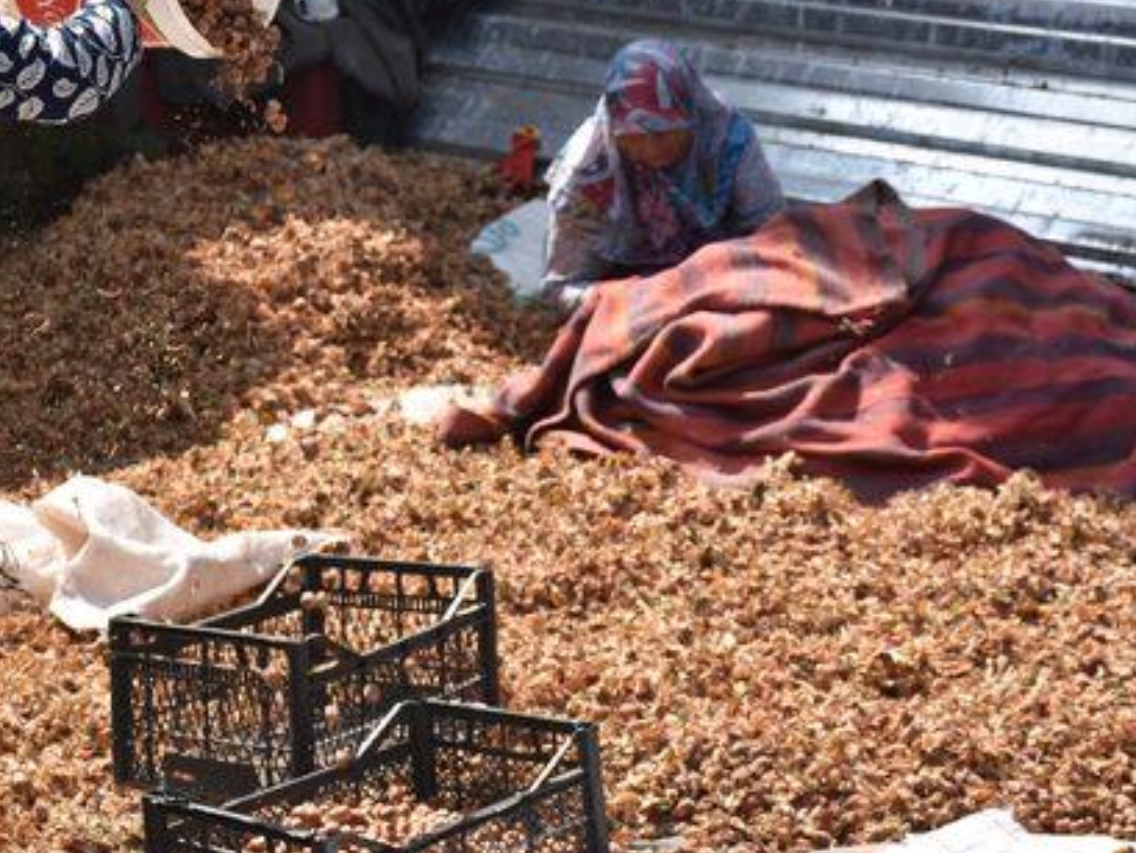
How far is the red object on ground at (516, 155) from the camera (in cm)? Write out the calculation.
Edges: (528, 125), (515, 193)
Actual span ≈ 22.9 cm
Span in the image = √((528 - 515)² + (193 - 125)²) = 69 px
Focal length ≈ 4460 px
Distance = focal length · actual span / span in the image = 4460 · 22.9 / 69 = 1480.2 cm
